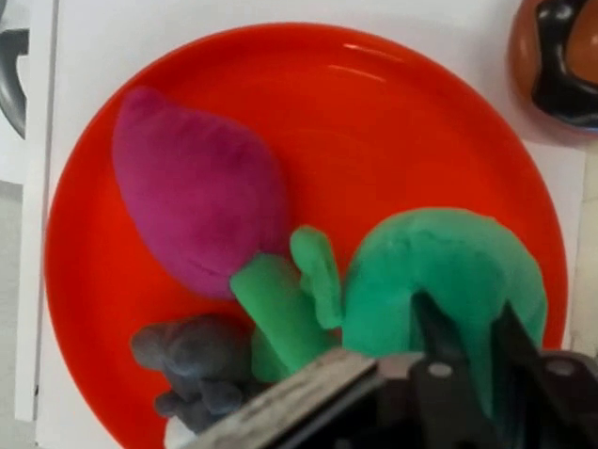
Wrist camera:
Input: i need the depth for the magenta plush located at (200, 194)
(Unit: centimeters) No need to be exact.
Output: 21
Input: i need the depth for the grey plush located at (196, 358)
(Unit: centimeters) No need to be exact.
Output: 23
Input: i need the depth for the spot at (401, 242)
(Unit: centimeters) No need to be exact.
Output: 18
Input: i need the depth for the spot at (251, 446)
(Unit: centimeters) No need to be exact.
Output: 10
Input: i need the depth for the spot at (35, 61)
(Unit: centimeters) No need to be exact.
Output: 26
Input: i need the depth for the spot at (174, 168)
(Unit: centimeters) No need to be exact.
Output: 21
